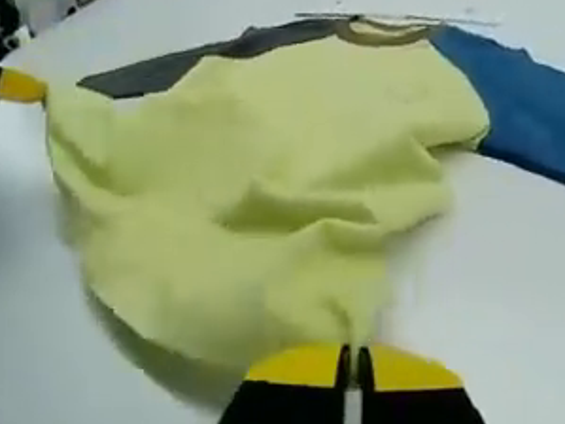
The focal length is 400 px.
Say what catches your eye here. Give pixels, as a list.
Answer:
- garment (269, 175)

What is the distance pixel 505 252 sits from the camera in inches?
6.91

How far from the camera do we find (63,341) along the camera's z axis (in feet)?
0.688

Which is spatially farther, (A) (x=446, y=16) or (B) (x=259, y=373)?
(A) (x=446, y=16)

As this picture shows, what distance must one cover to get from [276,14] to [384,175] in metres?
0.439

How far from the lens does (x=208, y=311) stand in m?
0.163

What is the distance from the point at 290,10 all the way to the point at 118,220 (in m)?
0.451

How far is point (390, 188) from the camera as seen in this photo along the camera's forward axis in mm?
210

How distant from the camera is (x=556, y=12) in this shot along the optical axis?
35.6cm

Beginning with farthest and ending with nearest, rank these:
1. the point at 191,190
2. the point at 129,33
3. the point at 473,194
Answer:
1. the point at 129,33
2. the point at 191,190
3. the point at 473,194

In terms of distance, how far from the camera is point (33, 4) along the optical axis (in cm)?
450.3

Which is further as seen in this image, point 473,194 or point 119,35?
point 119,35

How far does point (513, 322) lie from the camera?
15.0 cm

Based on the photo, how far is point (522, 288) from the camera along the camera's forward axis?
159 mm

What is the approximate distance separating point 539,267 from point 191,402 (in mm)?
176

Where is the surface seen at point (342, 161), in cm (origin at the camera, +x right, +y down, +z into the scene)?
(3.3, -2.7, 21.3)

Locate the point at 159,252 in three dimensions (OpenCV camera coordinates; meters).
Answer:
(-0.065, 0.022, 0.202)

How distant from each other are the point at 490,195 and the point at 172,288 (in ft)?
0.574
